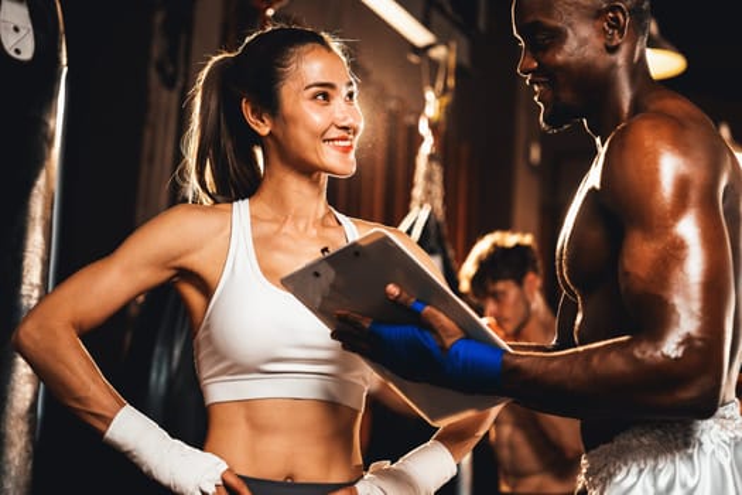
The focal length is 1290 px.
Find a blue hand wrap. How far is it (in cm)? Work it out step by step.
Location: (434, 362)
Opposite edges: (375, 342), (499, 375)
Span in the image = √((499 - 375)² + (375 - 342)²) = 128 px
Actual span ≈ 16.8 cm
Distance from the camera = focal length · actual span / span in the image = 1290 · 16.8 / 128 = 169.3 cm
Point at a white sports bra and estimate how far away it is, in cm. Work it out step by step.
Location: (270, 335)
Opposite edges: (222, 273), (356, 409)
Span in the image = √((356 - 222)² + (409 - 273)²) = 191 px
Actual span ≈ 28.6 cm
Distance from the camera = focal length · actual span / span in the image = 1290 · 28.6 / 191 = 193.2 cm
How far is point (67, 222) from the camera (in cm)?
269.3
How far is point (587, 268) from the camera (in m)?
1.808
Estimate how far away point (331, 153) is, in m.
2.070
